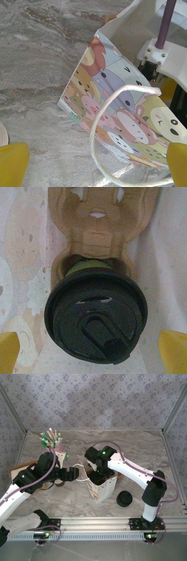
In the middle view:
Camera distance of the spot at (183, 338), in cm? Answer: 7.8 cm
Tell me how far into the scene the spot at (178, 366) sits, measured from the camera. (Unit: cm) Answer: 7.7 cm
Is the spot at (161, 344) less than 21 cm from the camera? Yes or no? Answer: Yes
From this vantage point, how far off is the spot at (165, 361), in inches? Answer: 3.5 in
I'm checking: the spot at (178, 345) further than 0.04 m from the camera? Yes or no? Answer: Yes
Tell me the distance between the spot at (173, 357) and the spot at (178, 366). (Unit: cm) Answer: 0.5 cm
